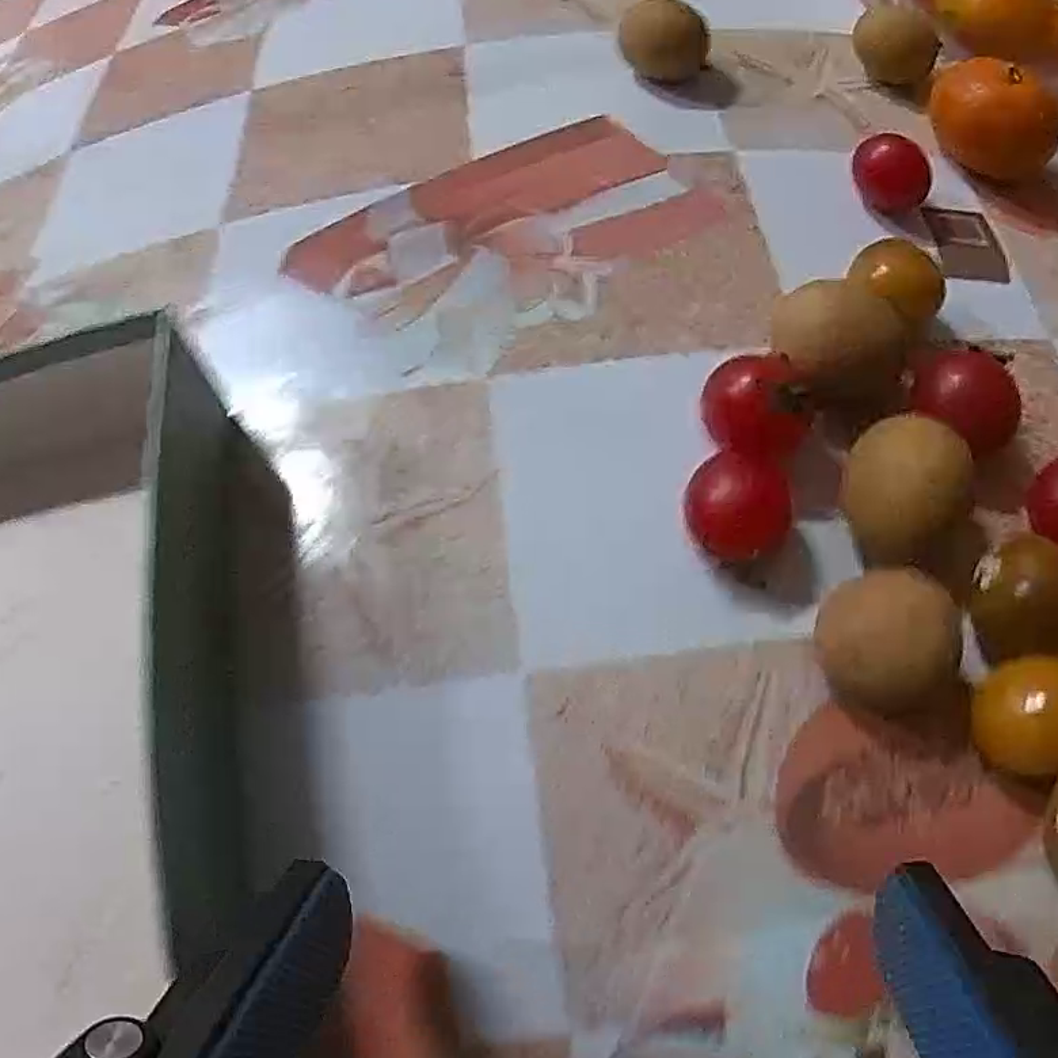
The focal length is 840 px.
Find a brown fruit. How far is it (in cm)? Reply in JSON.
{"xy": [885, 632], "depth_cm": 12.9}
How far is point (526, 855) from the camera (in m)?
0.138
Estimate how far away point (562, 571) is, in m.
0.152
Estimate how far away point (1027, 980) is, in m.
0.082
